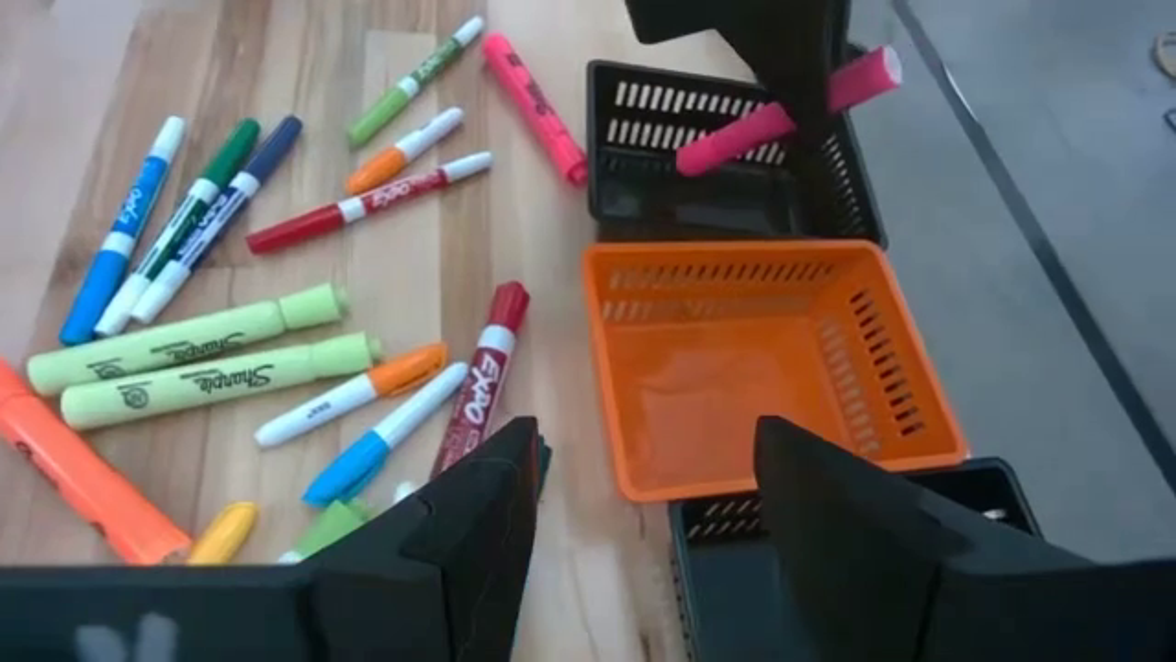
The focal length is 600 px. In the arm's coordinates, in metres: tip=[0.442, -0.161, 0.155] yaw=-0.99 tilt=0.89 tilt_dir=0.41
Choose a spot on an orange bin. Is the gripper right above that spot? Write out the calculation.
Orange bin: at (763, 370)
Going straight down, the gripper lands at: (533, 566)
Gap right in the picture ≈ 0.116 m
Gap up in the picture ≈ 0.100 m
Picture right, in the arm's axes = (cos(yaw), sin(yaw)) = (cos(-0.99), sin(-0.99)) = (0.549, -0.836)
Picture up, in the arm's axes = (-sin(yaw), cos(yaw)) = (0.836, 0.549)
Move = gap right × picture right + gap up × picture up = 0.116 × (0.549, -0.836) + 0.100 × (0.836, 0.549) = (0.147, -0.042) m
New position = tip + move = (0.442, -0.161) + (0.147, -0.042) = (0.589, -0.203) m
Distance to move = √(0.147² + (-0.042)²) = 0.153 m
Lined up (within 0.02 m)? 0.153 ≥ 0.02, so no
